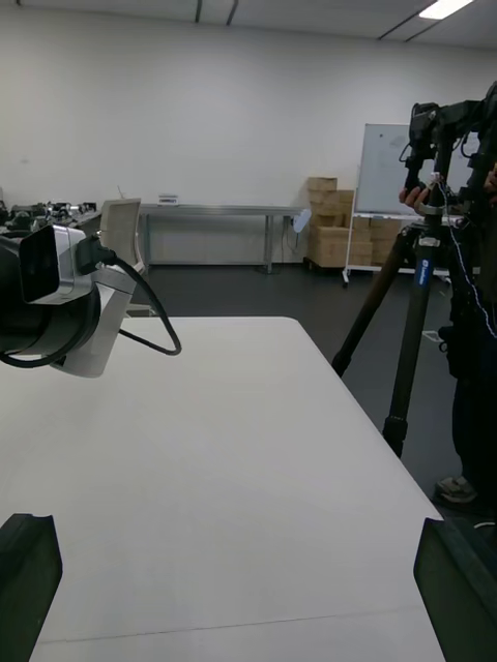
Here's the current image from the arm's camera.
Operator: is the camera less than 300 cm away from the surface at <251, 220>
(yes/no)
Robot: no
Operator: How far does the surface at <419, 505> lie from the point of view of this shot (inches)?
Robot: I'd estimate 20.3 in.
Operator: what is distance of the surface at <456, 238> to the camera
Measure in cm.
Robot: The depth is 84.8 cm.
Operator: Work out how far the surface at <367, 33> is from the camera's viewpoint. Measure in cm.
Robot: That's 453.6 cm.
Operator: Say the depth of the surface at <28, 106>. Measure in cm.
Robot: About 453.2 cm from the camera.
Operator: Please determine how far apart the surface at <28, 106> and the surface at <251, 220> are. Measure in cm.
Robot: They're about 282.4 cm apart.
